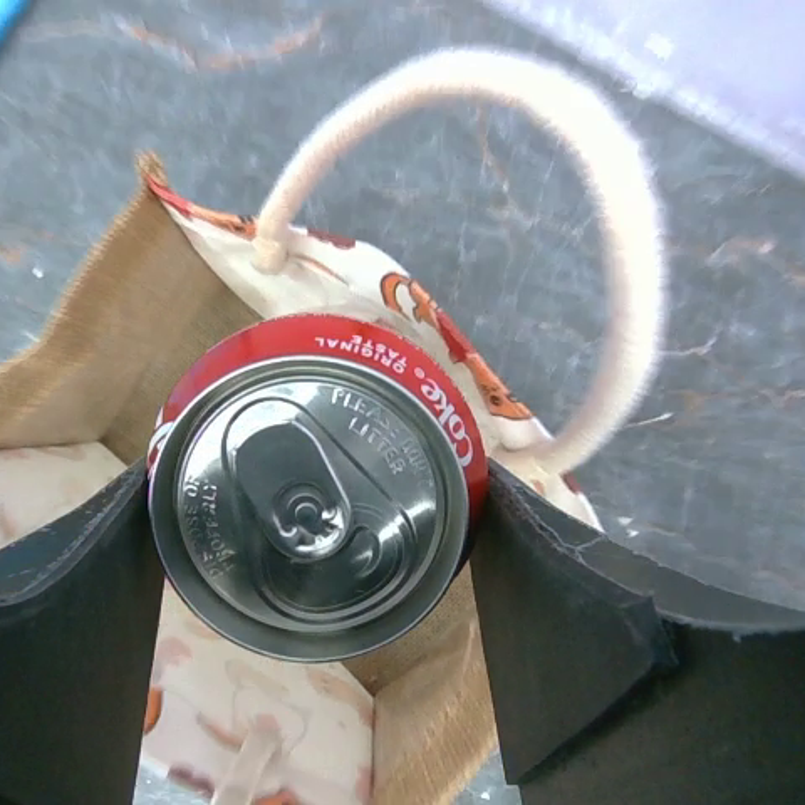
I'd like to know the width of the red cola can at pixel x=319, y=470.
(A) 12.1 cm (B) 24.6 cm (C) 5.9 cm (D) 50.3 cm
(C) 5.9 cm
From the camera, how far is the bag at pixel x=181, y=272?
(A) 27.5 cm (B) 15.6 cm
(A) 27.5 cm
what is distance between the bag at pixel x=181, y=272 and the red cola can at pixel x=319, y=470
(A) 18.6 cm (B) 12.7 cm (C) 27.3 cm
(A) 18.6 cm
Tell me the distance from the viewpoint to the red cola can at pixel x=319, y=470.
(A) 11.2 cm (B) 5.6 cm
(A) 11.2 cm
